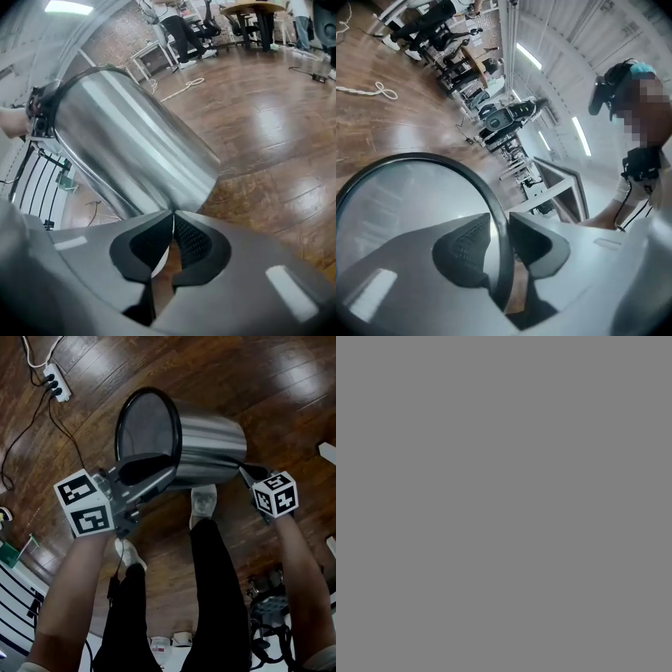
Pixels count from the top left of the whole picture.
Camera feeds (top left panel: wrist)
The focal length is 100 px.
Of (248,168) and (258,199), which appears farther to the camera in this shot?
(248,168)

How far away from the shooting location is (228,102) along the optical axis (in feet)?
1.16

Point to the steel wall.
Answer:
[130, 131]

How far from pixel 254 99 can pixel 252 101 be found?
2.1 cm

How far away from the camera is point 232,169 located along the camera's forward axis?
24.6 cm

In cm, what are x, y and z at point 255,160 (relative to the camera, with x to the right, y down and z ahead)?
(23.9, -1.9, 21.5)

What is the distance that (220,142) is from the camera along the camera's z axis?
0.30m

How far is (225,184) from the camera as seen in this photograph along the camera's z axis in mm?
242

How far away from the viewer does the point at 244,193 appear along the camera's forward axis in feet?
0.67

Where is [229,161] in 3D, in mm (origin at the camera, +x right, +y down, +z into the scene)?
(179, -17, 257)

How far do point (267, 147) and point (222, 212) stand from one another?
0.749 ft

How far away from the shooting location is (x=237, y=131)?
27.9 centimetres

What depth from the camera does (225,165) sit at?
0.858 ft

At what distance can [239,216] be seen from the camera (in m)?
0.19

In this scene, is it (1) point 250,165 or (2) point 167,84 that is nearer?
(1) point 250,165

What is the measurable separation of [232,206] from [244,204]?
0.03m

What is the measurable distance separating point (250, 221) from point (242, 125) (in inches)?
11.95

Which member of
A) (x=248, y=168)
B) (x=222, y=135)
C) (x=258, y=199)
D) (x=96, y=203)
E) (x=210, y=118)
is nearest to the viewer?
(x=258, y=199)
